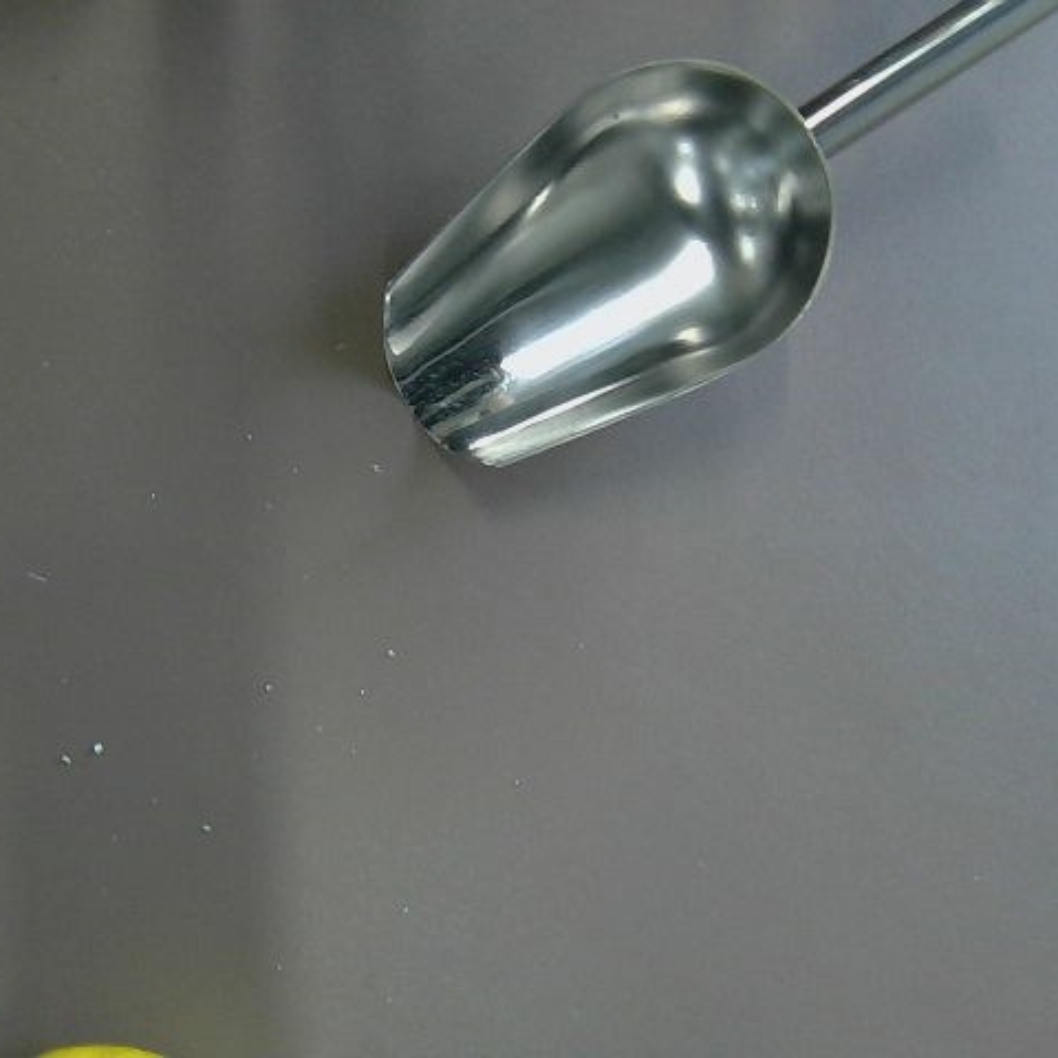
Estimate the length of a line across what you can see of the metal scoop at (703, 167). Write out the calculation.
Actual span ~ 9.0 cm
Opposite edges: (624, 75), (812, 294)
Apparent span = sqrt((812 - 624)**2 + (294 - 75)**2) = 289 px
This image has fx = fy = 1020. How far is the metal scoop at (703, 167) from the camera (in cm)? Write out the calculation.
Depth = focal length * actual span / apparent span = 1020 * 9.0 / 289 = 31.8 cm
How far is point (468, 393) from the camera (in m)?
0.333
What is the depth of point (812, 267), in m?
0.319
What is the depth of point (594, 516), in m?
0.352
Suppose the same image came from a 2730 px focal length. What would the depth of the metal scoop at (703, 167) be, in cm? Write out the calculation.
Depth = focal length * actual span / apparent span = 2730 * 9.0 / 289 = 85.0 cm
